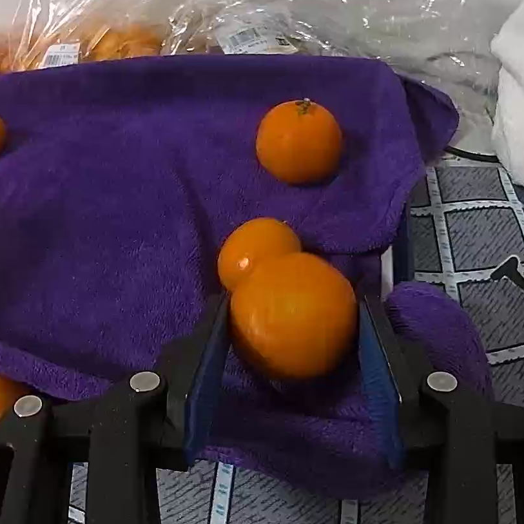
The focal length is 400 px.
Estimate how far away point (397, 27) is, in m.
0.289
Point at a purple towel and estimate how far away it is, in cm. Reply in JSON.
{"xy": [75, 256], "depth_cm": 17.3}
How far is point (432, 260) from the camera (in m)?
0.170
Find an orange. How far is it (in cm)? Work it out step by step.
Location: (293, 312)
Endpoints: (231, 315), (356, 315)
Apparent span = 356 − 231 = 125 px
True span ≈ 3.5 cm
Distance = focal length × true span / apparent span = 400 × 3.5 / 125 = 11.2 cm
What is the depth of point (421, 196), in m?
0.197
